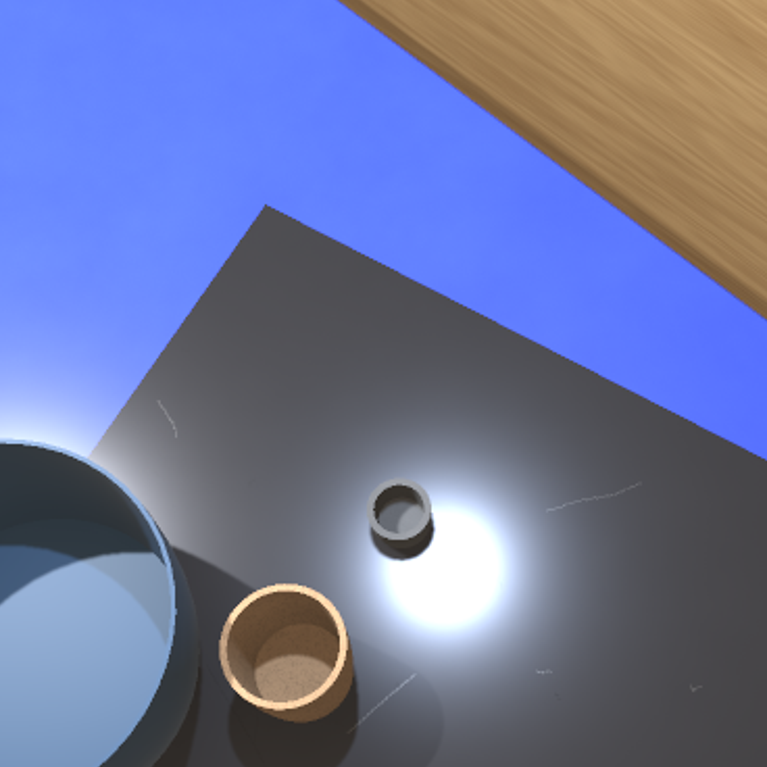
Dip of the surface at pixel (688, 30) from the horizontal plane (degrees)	90
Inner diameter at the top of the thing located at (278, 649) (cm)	5
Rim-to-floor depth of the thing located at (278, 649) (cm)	5
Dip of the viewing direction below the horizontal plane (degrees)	66
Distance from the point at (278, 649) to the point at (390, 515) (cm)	8
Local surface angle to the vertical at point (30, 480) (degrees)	6
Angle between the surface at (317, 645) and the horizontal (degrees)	0
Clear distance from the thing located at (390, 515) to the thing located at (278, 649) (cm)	4
